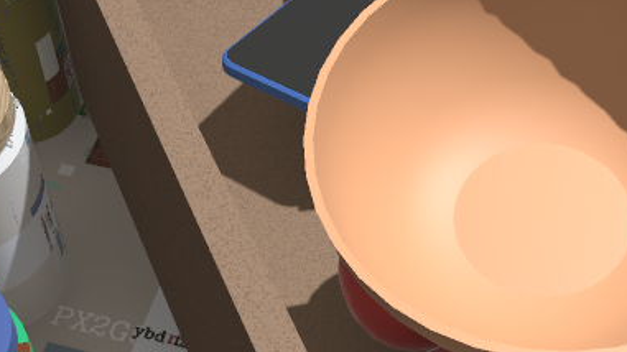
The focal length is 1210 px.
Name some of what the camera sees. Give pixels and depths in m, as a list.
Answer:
- bowl [561,153]: 0.440 m

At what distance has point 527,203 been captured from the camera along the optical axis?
1.414ft

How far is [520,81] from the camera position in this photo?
0.45 m

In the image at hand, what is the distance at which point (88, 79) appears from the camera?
566mm

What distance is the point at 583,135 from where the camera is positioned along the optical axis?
0.44 m

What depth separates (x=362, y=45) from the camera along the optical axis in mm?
415
